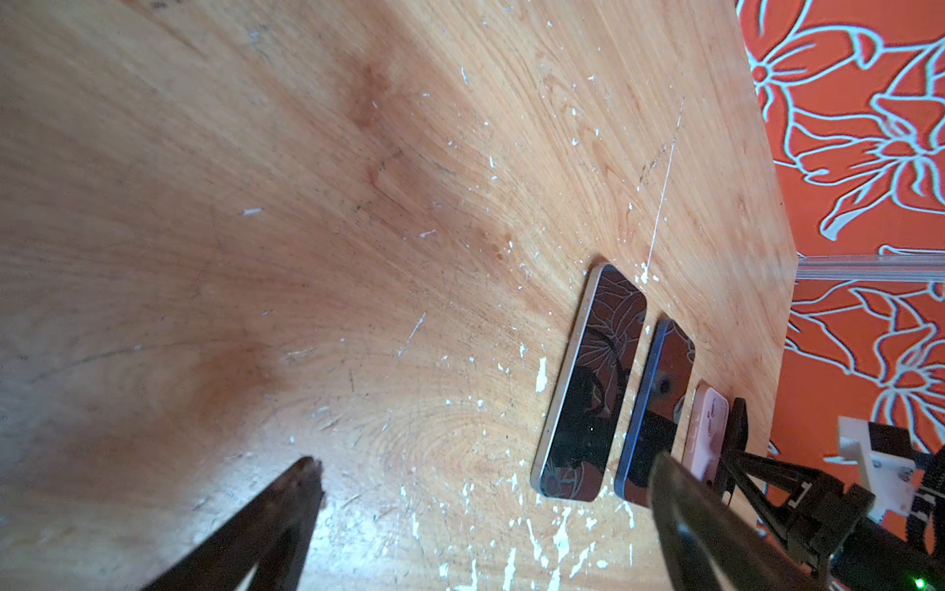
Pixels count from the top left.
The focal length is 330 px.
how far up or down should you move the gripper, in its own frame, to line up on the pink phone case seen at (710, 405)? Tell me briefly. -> Move the gripper 18.2 cm down.
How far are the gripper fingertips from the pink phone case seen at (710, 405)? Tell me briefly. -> It's 37.2 cm.
